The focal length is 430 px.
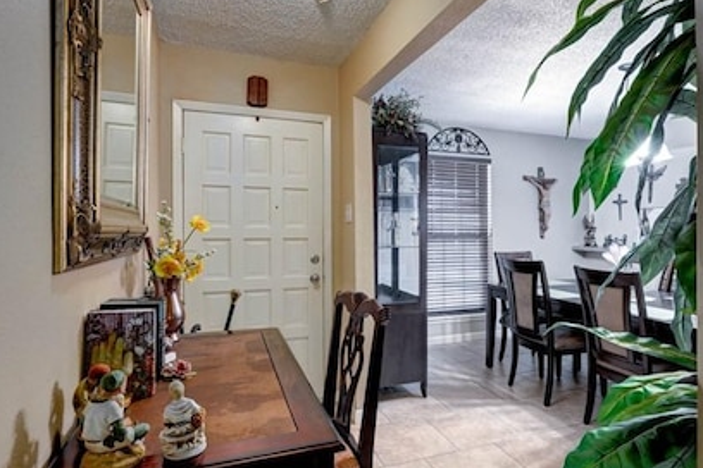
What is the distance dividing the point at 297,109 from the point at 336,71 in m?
0.41

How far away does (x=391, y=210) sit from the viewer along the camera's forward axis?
3.33m

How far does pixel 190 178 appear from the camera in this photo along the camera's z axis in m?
2.81

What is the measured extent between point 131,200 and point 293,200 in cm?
143

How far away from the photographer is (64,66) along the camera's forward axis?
95 centimetres

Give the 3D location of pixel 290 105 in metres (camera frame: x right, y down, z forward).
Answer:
(-0.40, -0.88, 2.95)

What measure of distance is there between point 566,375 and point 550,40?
274 cm

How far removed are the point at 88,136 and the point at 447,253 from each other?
4.06 metres

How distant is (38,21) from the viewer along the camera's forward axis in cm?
87

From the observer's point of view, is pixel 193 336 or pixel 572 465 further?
pixel 193 336

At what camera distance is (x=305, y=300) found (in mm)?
3035

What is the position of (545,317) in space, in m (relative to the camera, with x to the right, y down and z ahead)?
(1.52, 0.65, 3.25)

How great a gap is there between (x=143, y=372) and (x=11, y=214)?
651 mm

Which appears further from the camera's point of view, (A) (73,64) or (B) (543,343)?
(B) (543,343)

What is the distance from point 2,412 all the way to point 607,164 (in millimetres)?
1117

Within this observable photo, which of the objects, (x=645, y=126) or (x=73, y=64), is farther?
(x=73, y=64)

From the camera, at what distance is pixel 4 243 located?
73cm

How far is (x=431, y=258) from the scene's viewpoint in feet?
15.5

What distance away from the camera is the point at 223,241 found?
287 centimetres

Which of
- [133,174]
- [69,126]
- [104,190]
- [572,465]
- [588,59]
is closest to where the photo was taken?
[572,465]

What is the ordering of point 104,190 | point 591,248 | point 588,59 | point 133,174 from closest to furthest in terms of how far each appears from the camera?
point 104,190
point 133,174
point 588,59
point 591,248

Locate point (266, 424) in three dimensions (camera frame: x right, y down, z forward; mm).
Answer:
(-206, 470, 1085)

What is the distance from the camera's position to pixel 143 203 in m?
1.87
